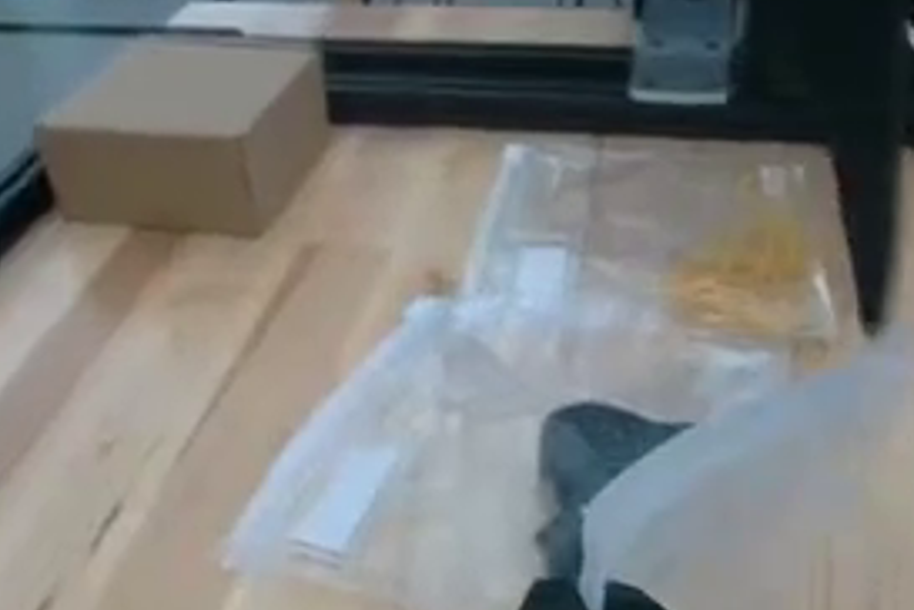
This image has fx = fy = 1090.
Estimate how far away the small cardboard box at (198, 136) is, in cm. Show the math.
True size ≈ 13.6 cm
Edges: (38, 131), (322, 141)
Size in pixels = sqrt((322 - 38)^2 + (141 - 131)^2) = 284 px
Depth = focal length * true size / size in pixels = 1090 * 13.6 / 284 = 52.2 cm
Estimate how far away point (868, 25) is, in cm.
18.7
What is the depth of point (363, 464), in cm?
38.8
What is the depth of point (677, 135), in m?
0.57
